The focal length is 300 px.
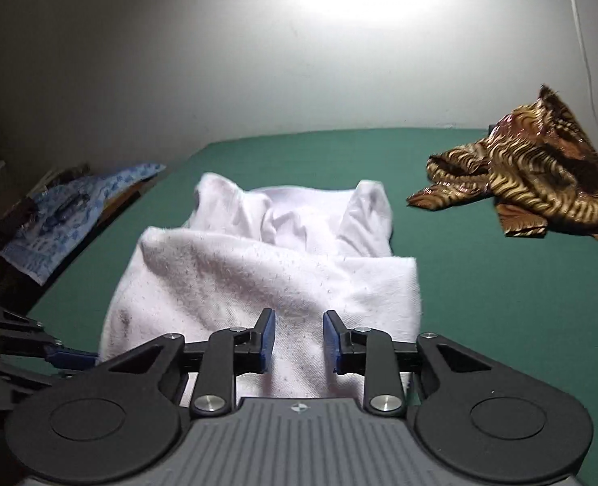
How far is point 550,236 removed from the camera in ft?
0.816

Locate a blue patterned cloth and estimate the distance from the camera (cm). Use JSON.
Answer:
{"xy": [75, 209], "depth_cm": 62.5}

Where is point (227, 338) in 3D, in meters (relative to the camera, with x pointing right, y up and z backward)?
(-0.022, -0.030, -0.090)

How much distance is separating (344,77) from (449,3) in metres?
0.279

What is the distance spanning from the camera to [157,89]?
2.217ft

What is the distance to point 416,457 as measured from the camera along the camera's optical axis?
0.040m

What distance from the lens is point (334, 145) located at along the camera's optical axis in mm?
539

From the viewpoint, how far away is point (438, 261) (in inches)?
10.41

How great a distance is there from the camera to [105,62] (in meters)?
0.646

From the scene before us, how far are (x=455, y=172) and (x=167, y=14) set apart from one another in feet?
2.384

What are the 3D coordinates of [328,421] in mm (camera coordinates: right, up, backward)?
(6, -35, -52)

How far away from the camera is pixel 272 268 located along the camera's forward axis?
0.167 m

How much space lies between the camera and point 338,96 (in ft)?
1.895

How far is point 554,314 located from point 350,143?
44.7 cm

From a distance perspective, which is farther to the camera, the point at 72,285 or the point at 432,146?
the point at 432,146

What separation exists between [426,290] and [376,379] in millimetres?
199

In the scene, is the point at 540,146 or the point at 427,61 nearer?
the point at 540,146
